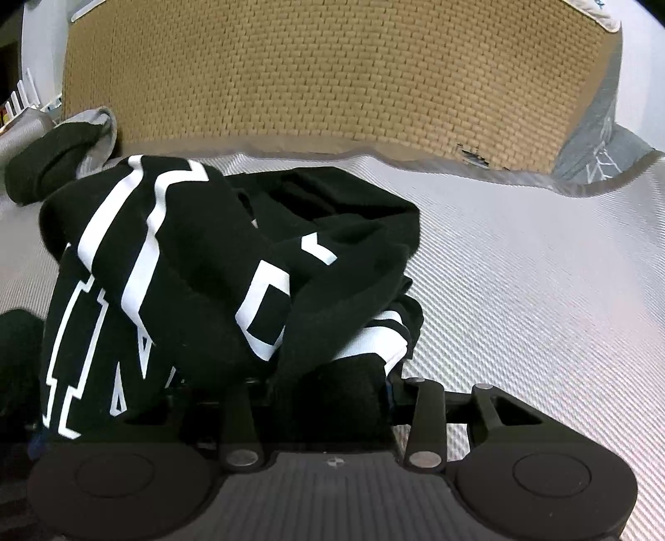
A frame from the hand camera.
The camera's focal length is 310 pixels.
The real-world distance between the point at (446,94) and the point at (149,132) is approximately 19.4 inches.
From the camera's viewpoint, the farther of the point at (146,112) and the point at (539,124) is the point at (146,112).
In the real scene, the point at (146,112) and the point at (356,111) are separated by 14.7 inches, point to point.
